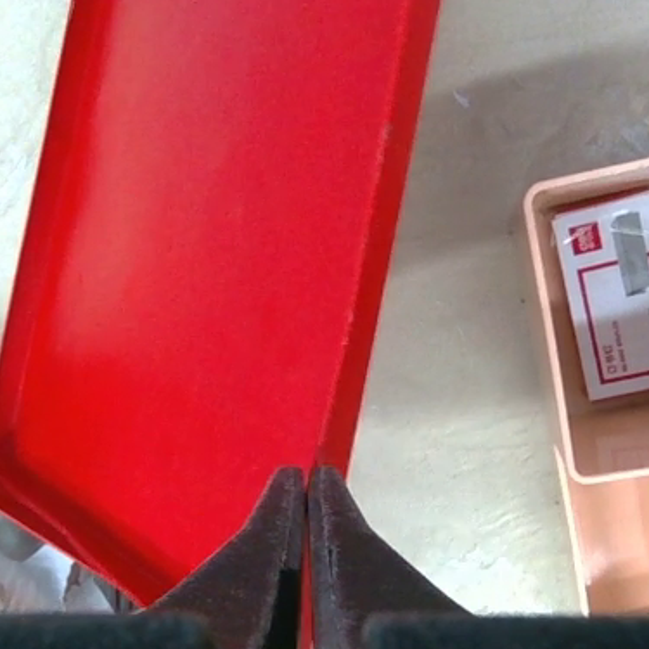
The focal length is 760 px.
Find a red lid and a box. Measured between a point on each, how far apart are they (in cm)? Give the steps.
Red lid: pixel (180, 372), depth ≈ 24.8 cm
Box: pixel (615, 251), depth ≈ 26.5 cm
Gap across the image ≈ 15.7 cm
Depth gap = 26.5 - 24.8 = 1.7 cm
Total distance = √(gap across the image² + depth gap²) = √(15.7² + 1.7²) = 15.8 cm
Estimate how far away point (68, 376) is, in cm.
28.8
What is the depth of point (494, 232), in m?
0.29
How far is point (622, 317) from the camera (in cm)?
26.8
